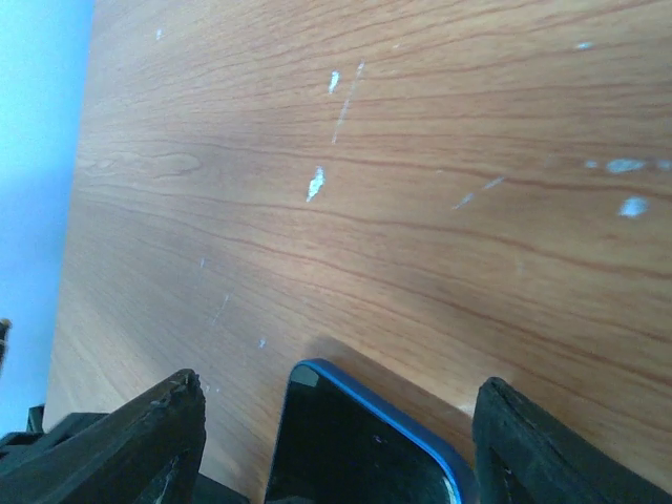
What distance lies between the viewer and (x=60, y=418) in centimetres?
42.7

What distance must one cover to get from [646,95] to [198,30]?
235mm

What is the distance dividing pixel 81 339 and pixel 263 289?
305mm

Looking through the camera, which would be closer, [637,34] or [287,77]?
[637,34]

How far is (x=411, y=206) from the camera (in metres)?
0.12

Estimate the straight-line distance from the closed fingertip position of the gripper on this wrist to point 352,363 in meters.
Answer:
0.04

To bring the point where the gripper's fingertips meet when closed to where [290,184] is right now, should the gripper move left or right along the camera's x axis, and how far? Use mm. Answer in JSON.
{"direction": "left", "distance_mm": 20}

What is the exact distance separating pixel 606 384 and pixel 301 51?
0.503ft

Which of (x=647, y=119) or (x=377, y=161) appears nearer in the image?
(x=647, y=119)

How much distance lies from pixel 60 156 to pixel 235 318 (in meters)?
0.46

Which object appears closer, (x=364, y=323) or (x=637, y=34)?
(x=637, y=34)

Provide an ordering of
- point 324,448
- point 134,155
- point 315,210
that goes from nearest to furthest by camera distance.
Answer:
point 324,448, point 315,210, point 134,155

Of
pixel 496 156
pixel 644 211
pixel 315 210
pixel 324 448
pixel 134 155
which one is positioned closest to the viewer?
pixel 644 211

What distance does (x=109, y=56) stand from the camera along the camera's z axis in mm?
381

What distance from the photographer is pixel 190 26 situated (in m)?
0.25

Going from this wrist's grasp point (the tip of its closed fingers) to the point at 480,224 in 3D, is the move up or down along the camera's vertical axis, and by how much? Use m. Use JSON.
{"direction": "up", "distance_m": 0.039}

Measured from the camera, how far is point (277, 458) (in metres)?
0.14

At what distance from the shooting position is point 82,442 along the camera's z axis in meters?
0.06

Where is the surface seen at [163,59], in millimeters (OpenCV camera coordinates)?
(-118, -131, 280)

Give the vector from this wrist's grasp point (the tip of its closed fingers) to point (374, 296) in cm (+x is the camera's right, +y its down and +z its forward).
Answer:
(1.1, -1.8, 3.6)

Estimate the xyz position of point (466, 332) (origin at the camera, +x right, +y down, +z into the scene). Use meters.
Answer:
(0.034, 0.022, 0.108)

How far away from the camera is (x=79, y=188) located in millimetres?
434

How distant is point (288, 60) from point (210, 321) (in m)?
0.13

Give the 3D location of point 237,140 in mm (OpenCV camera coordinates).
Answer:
(-47, -53, 199)

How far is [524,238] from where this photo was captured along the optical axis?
99 mm

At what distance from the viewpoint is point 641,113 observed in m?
0.08

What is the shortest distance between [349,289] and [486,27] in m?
0.09
